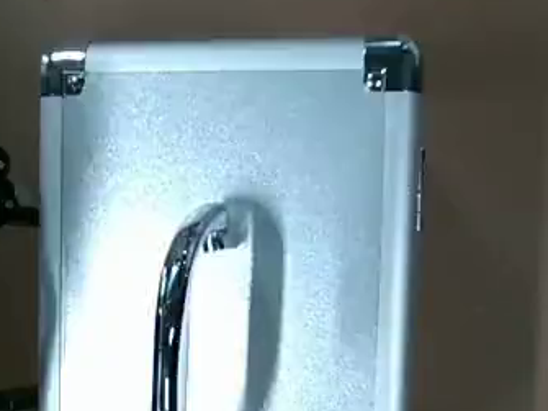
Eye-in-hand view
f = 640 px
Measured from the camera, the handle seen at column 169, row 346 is 209 mm away.
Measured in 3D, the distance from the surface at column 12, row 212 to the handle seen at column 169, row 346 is 146 mm.
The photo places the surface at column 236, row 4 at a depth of 414 mm.
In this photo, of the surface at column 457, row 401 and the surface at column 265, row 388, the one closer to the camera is the surface at column 265, row 388.
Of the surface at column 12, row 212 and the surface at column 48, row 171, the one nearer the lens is the surface at column 48, row 171.
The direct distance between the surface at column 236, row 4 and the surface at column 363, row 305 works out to 241 mm.
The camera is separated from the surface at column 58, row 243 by 264 mm.
